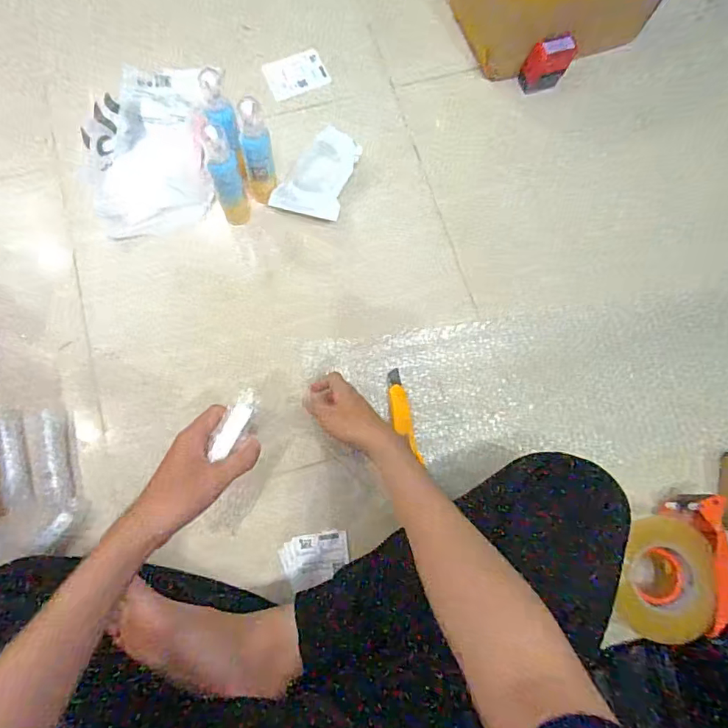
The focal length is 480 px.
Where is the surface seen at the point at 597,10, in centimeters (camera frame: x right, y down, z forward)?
(37.7, -58.0, 83.0)

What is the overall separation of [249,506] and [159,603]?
0.552 ft

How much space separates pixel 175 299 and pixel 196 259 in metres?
0.07

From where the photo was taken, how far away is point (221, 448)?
0.47m

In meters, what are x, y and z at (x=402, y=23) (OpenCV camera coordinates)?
(0.067, -0.640, 0.917)

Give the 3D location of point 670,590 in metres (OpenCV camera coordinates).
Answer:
(0.386, 0.288, 0.649)

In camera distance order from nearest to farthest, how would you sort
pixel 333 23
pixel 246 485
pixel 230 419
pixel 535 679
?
pixel 535 679 → pixel 230 419 → pixel 246 485 → pixel 333 23

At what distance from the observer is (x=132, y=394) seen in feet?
2.26

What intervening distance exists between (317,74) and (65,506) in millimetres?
811

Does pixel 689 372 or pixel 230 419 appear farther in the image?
pixel 689 372

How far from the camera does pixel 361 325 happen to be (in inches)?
29.35

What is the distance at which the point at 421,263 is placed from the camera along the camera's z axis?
780 mm

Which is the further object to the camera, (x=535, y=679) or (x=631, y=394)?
(x=631, y=394)

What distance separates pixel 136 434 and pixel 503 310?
58.0 cm

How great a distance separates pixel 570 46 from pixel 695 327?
1.603ft

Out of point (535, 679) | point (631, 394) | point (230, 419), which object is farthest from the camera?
point (631, 394)

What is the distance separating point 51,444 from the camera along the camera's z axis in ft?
2.13

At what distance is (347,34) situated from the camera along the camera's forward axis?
91.2cm

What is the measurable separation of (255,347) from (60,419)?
0.30 m

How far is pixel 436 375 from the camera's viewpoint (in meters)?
0.73

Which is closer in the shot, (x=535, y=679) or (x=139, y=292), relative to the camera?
(x=535, y=679)

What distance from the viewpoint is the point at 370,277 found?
30.25 inches

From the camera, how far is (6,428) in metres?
0.64
